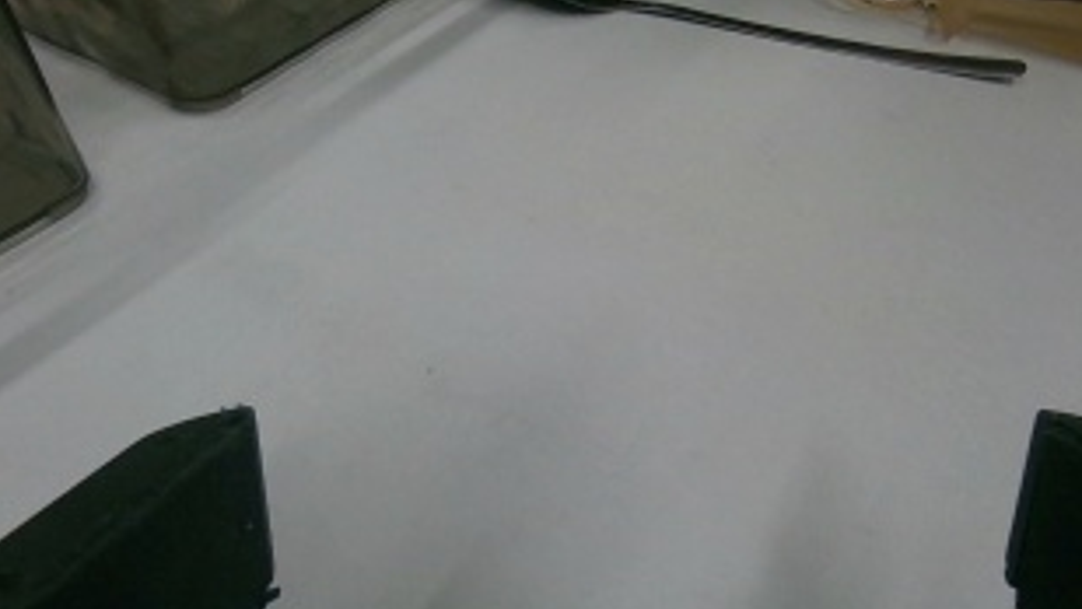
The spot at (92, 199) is 0.0cm above the table.
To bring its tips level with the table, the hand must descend 3.1cm.
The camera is 12.5cm above the table.
